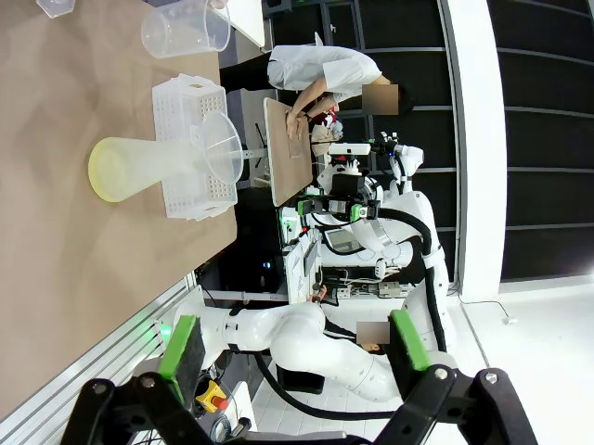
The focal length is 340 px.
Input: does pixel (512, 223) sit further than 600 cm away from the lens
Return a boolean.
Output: false
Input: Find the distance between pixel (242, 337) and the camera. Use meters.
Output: About 0.814 m.
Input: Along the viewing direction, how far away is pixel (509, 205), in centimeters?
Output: Close to 431.9 cm.
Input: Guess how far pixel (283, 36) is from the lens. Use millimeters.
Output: Roughly 4612 mm.
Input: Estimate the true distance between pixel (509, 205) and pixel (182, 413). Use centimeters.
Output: Estimated: 533.6 cm.
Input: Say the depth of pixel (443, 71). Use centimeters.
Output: Estimated at 430.5 cm.
